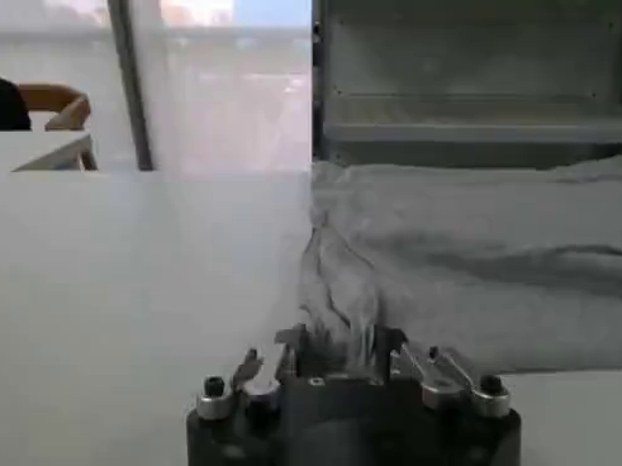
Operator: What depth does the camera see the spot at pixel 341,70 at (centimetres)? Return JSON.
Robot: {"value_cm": 129.5}
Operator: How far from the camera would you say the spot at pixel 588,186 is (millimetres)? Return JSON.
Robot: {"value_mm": 418}
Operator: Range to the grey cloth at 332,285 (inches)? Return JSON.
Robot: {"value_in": 9.7}
